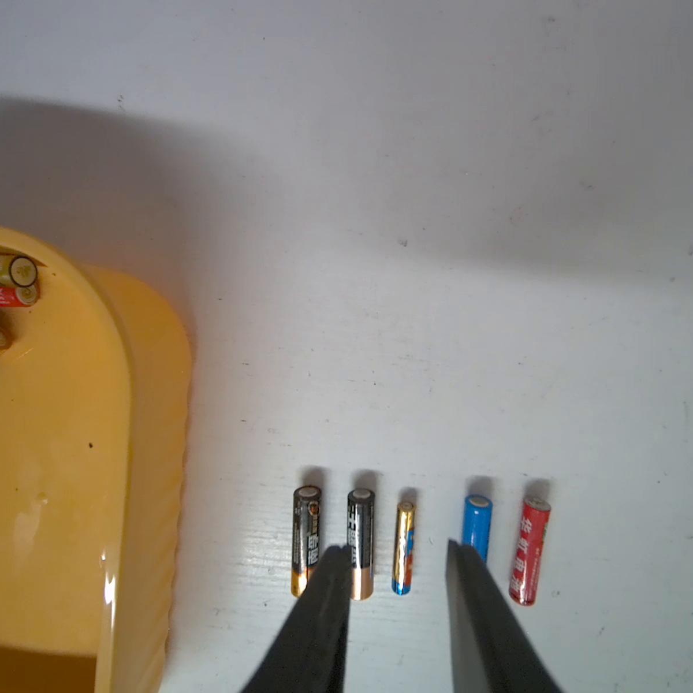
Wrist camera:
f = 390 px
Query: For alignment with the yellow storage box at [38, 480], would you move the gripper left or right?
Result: left
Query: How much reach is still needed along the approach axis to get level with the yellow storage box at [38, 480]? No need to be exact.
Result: 82 mm
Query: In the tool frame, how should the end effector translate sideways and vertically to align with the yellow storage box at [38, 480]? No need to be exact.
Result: 179 mm left / 56 mm down
